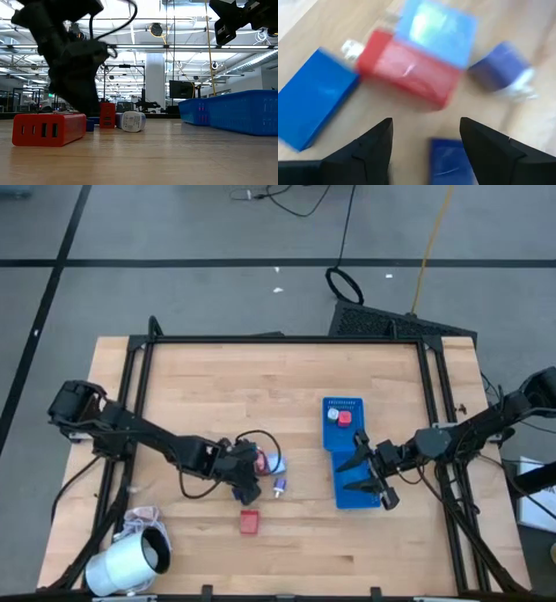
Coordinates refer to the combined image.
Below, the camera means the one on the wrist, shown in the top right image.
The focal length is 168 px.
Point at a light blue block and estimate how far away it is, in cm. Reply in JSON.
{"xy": [437, 29], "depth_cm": 11.7}
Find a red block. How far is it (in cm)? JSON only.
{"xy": [408, 75], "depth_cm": 10.9}
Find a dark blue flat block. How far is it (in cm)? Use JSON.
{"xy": [309, 100], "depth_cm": 10.6}
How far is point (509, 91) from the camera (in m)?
0.13
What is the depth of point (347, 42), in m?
0.13
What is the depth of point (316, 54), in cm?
11.2
